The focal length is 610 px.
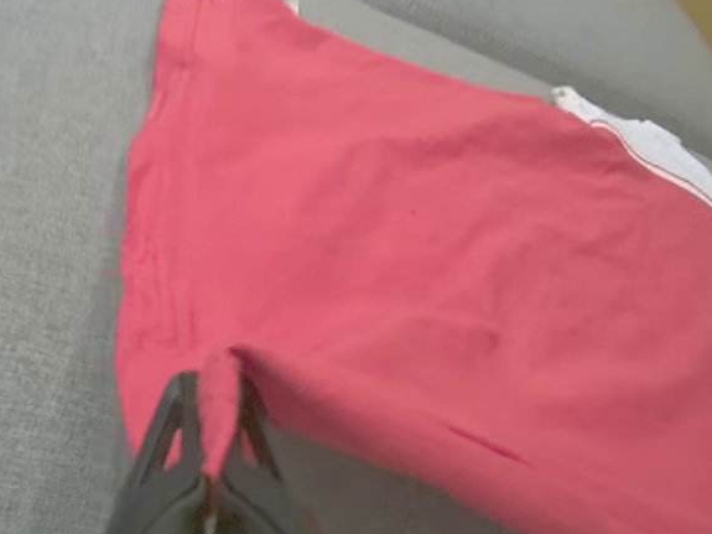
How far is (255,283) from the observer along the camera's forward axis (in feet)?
0.706

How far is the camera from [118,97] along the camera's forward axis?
0.247 metres

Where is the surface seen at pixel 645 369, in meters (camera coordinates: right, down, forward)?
(0.122, 0.046, 0.289)

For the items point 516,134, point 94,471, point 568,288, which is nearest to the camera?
point 94,471

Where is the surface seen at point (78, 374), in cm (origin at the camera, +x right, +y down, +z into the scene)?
(-8.2, 3.2, 16.7)

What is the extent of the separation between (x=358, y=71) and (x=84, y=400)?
233mm

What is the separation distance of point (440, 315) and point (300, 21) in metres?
0.181

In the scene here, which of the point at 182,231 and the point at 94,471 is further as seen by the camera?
the point at 182,231

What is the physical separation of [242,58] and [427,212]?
11.1 cm

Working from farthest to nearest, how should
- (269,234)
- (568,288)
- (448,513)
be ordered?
(568,288) > (269,234) > (448,513)

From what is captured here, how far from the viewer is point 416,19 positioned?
23.69 inches

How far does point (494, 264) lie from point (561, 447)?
84mm

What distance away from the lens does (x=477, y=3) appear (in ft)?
2.056

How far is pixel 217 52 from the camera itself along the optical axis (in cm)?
27.9

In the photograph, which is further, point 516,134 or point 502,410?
point 516,134

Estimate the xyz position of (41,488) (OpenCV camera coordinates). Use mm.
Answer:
(-84, 60, 145)

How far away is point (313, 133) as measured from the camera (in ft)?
0.935

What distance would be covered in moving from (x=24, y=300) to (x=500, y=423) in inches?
6.74

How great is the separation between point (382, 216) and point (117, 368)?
0.467 ft

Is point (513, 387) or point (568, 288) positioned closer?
point (513, 387)

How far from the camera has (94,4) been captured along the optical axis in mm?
283

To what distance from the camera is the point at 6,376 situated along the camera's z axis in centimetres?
15.6

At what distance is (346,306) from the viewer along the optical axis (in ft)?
0.756
